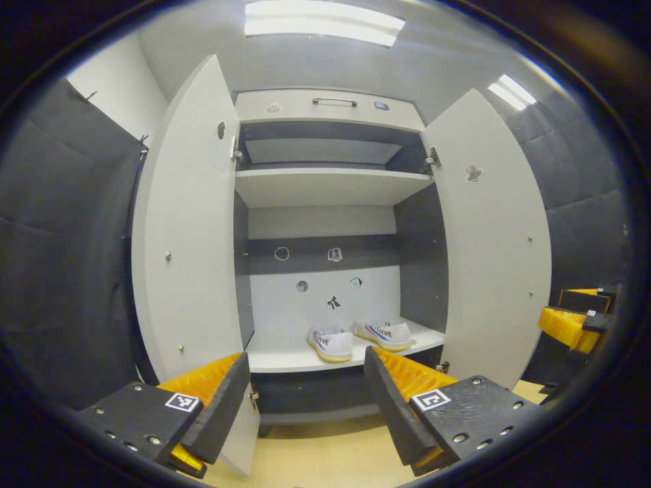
depth of the spot at pixel column 312, row 395
In centimetres, please. about 52.9 cm
depth of the spot at pixel column 467, row 152
In centimetres, please. about 36.6 cm
depth of the spot at pixel column 426, row 167
In centimetres, please. about 51.2 cm
depth of the spot at pixel column 445, row 275
In centimetres, please. about 49.3 cm
